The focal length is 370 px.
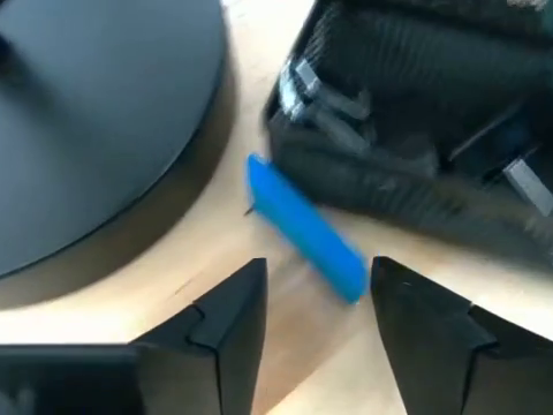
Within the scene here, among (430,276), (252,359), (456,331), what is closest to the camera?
(456,331)

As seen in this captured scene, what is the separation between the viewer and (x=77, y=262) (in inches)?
3.91

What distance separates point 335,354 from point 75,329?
0.075 m

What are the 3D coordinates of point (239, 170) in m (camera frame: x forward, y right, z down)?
(0.124, -0.012, -0.012)

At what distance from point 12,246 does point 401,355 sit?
9.8cm

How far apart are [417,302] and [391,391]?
3.7 centimetres

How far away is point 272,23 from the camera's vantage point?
0.147 meters

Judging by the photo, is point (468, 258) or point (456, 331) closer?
point (456, 331)

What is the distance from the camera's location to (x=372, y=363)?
100 millimetres

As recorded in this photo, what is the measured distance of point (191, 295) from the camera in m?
0.110

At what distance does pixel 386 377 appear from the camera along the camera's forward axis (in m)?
0.099

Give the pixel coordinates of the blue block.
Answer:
(307,243)

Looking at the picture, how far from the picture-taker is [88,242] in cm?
9.5

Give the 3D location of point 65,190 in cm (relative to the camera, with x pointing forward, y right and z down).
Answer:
(9.8, -5.5, -0.4)

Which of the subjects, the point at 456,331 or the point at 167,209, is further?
the point at 167,209

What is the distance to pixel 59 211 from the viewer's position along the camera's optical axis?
9.6cm

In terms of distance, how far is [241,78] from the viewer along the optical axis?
0.450ft

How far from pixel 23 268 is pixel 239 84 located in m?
0.087
